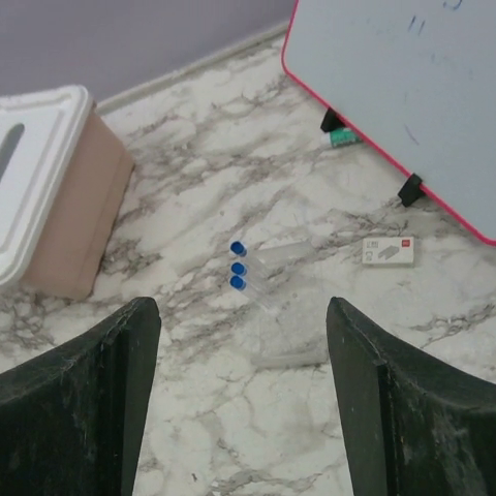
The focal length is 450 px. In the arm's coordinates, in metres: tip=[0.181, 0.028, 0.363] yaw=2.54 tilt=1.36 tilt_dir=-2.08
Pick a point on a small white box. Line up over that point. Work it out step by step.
Small white box: at (386, 250)
Where the gripper would land: (394, 418)
Offset right in the picture: about 0.017 m
Offset up in the picture: about 0.171 m
Picture right, in the arm's axes = (cos(yaw), sin(yaw)) = (cos(2.54), sin(2.54)) = (-0.824, 0.566)
Picture up, in the arm's axes = (-sin(yaw), cos(yaw)) = (-0.566, -0.824)
Move = offset right * picture right + offset up * picture up = 0.017 * (-0.824, 0.566) + 0.171 * (-0.566, -0.824) = (-0.111, -0.131) m
Goal = tip + move = (0.181, 0.028) + (-0.111, -0.131) = (0.070, -0.103) m
Distance to move = sqrt((-0.111)^2 + (-0.131)^2) = 0.172 m
Lined up to begin with (within 0.02 m)? 0.172 >= 0.02, so no
